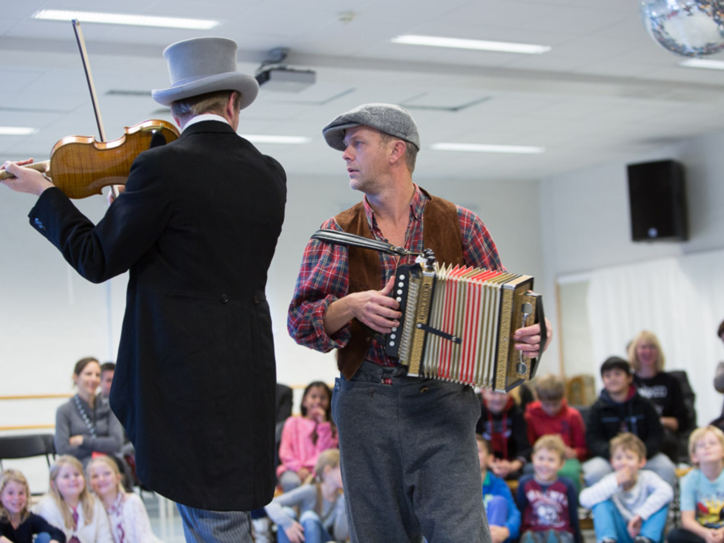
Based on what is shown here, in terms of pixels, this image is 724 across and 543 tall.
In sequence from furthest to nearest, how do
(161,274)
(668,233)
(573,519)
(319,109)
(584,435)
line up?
(668,233) → (319,109) → (584,435) → (573,519) → (161,274)

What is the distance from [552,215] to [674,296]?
8.38 ft

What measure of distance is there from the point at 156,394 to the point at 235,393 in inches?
6.7

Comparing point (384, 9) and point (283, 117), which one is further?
point (283, 117)

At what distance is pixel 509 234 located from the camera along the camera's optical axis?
13.2 meters

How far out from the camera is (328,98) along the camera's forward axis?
340 inches

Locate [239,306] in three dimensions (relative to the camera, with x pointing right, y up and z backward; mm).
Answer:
(-273, -78, -2120)

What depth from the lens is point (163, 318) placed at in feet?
6.70

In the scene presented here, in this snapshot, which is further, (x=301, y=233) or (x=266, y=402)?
(x=301, y=233)

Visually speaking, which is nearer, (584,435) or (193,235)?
(193,235)

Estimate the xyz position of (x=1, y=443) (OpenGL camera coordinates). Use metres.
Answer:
(-2.77, -1.32, -7.36)

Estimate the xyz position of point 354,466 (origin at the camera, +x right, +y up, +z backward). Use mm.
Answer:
(-20, -521, -2553)

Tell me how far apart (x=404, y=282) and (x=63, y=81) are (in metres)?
5.95

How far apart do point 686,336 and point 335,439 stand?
18.3ft

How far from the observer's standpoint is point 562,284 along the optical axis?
13.0 m

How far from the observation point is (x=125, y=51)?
694cm

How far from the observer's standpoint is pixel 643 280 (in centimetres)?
1155

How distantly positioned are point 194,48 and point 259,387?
798 mm

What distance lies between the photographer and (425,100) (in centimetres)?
883

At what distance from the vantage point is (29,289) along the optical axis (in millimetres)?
10657

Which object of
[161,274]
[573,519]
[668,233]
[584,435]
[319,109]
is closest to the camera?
[161,274]

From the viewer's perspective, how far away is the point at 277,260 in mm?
11778

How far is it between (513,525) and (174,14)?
12.9 feet
